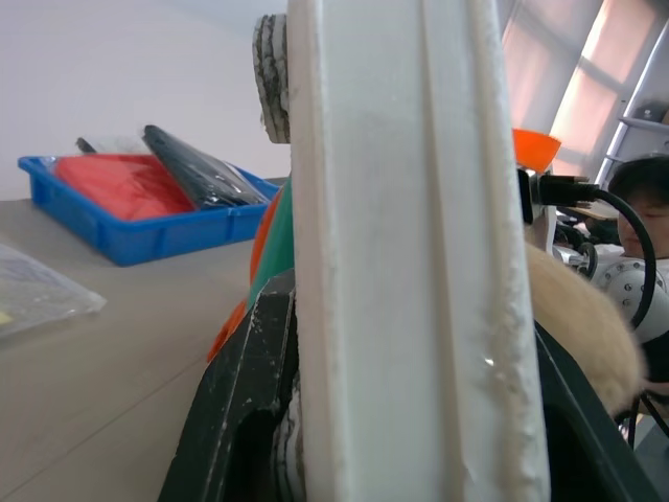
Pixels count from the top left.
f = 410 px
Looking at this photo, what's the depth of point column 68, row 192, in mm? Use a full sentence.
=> The range from the camera to point column 68, row 192 is 522 mm.
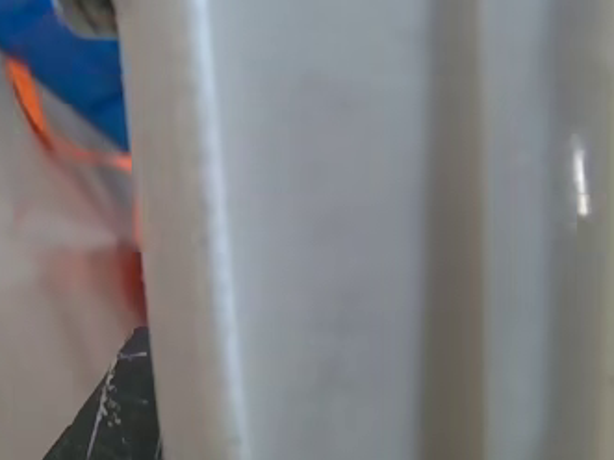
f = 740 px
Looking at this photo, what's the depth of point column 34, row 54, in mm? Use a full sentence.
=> The range from the camera to point column 34, row 54 is 556 mm.
